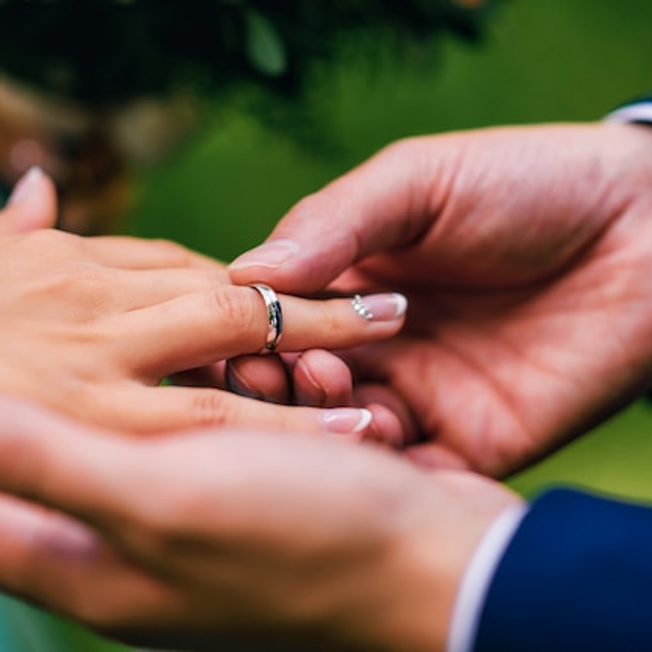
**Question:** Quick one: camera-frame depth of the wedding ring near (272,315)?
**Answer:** The wedding ring near (272,315) sits about 42.0 centimeters away.

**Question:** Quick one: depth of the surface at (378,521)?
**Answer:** The surface at (378,521) sits about 32.7 centimeters away.

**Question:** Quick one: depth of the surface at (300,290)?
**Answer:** The surface at (300,290) sits about 43.1 centimeters away.

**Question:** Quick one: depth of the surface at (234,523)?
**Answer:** The surface at (234,523) sits about 31.4 centimeters away.

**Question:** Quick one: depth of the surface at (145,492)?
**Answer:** The surface at (145,492) sits about 31.0 centimeters away.

